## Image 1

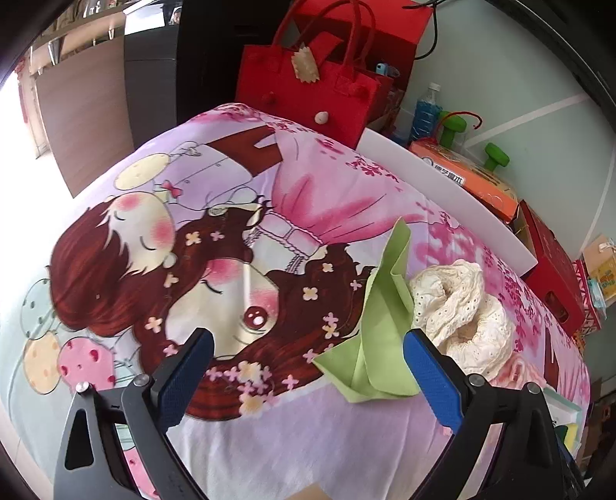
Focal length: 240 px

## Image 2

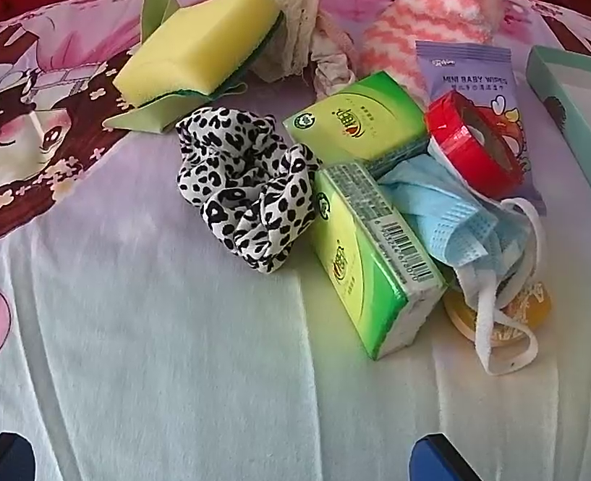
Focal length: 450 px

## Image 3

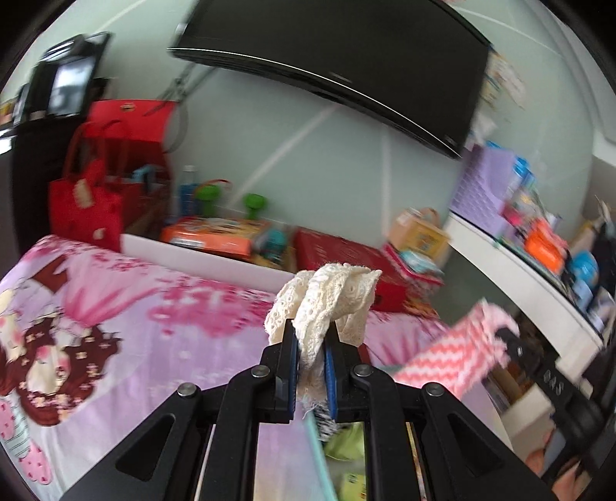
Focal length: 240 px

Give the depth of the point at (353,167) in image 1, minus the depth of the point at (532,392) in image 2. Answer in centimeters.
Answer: 14.6 centimetres
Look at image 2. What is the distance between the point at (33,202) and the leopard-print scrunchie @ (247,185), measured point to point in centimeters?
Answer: roughly 13.6 centimetres
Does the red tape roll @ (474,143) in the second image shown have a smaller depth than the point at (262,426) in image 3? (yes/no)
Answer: yes
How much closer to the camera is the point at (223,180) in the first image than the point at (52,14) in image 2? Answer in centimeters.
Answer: 19.5 centimetres
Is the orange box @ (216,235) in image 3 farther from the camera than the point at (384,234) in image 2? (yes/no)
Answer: yes
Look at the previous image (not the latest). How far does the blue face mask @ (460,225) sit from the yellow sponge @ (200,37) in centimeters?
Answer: roughly 15.1 centimetres
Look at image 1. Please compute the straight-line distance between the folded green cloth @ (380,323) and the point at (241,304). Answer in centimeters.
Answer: roughly 10.9 centimetres
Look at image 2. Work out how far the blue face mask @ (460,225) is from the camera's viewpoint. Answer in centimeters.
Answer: roughly 14.2 centimetres
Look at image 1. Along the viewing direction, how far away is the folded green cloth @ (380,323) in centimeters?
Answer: roughly 17.8 centimetres
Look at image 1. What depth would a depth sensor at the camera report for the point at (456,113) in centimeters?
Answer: roughly 35.6 centimetres
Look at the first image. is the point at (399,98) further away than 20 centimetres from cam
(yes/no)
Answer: yes
